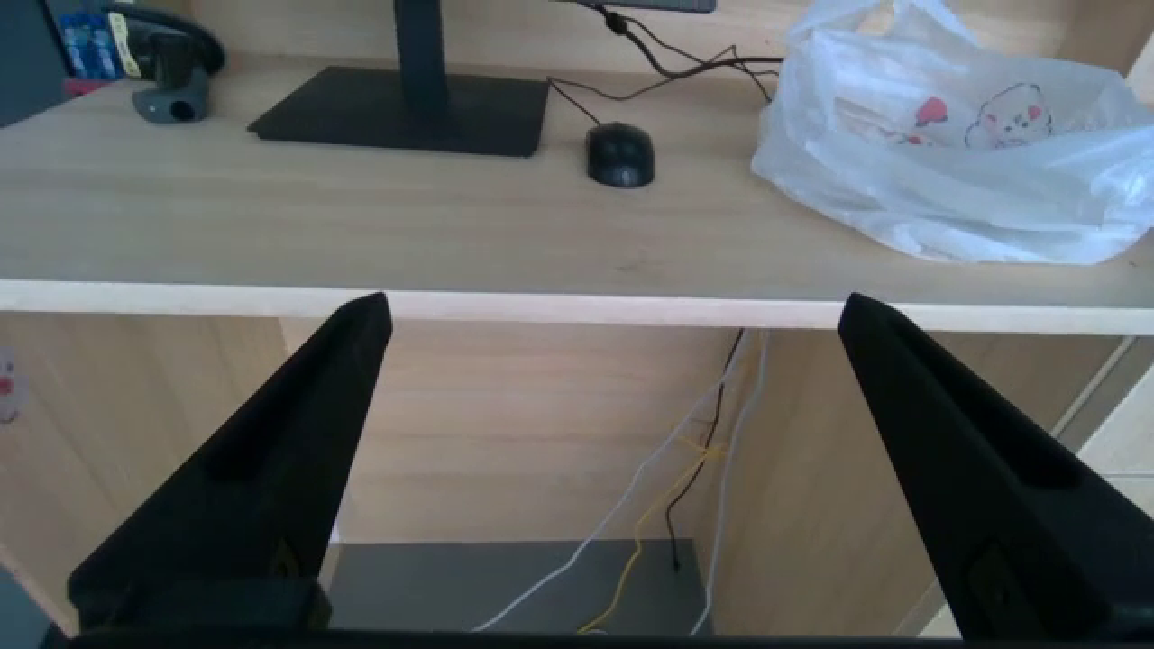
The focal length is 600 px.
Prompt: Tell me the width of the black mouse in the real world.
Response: ~0.050 m

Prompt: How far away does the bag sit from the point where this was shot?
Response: ~0.520 m

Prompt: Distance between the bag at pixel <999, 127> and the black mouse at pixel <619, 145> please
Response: ~0.353 m

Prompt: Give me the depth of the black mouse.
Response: ~0.443 m

